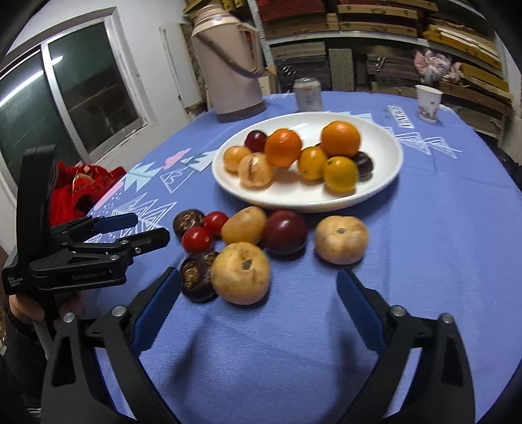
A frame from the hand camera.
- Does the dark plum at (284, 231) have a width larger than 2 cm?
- Yes
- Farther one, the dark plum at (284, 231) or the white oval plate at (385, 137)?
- The white oval plate
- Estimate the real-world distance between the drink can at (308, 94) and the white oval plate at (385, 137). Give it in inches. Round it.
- 9 in
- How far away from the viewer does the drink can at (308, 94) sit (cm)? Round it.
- 39 cm
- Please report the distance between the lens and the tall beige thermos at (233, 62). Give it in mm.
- 398 mm
